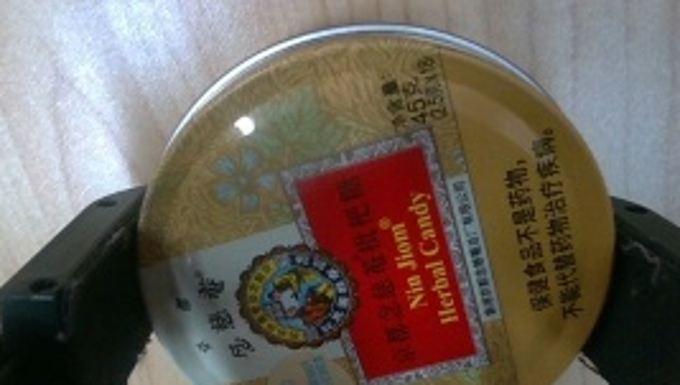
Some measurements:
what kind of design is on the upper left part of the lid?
Pale bluish-green flowers and leaves
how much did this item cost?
Can't tell from the photo
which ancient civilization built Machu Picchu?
The Inca
Pixel <8, 52> is how far from the camera? Round it.
0.09 m
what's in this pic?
A round gold Nin Jiom Herbal Candy tin with a red label sits between two black gripper fingers over a light wood-look surface.
What's the z-distance of the round candy tin at <378, 240> from the camera? Round it.
0.07 m
